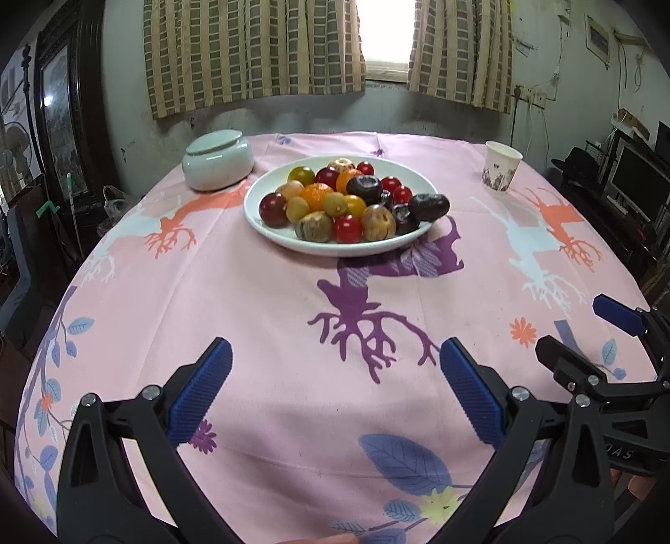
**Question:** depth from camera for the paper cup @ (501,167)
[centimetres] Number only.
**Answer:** 34.5

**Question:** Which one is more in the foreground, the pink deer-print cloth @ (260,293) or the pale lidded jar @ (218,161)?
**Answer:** pink deer-print cloth

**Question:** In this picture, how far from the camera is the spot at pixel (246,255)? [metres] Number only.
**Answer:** 0.276

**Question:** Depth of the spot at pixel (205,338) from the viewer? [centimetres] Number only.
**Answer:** 19.9

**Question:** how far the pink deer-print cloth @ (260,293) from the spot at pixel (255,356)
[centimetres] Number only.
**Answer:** 6.6

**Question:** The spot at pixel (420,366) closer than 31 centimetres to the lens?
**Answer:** yes

